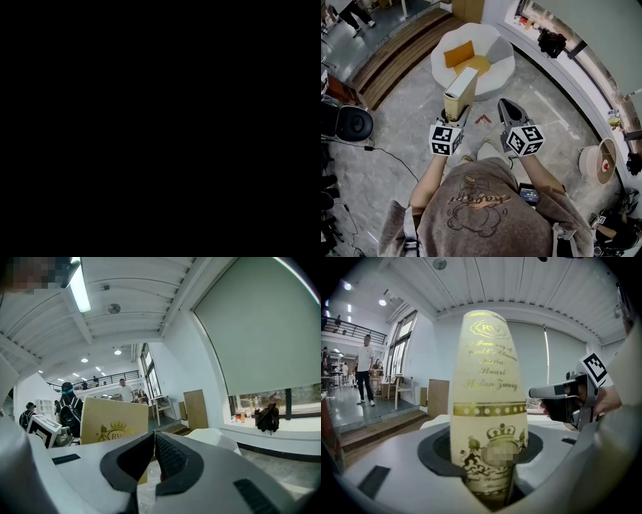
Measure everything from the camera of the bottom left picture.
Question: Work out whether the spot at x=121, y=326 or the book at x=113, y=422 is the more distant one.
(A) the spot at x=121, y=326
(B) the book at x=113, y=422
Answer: A

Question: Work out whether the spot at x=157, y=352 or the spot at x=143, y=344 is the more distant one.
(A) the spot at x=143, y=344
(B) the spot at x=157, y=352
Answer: A

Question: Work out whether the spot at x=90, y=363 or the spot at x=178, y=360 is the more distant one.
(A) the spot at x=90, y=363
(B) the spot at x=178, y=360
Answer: A

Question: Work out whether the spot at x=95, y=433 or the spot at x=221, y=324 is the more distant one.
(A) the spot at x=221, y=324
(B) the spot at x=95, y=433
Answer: A

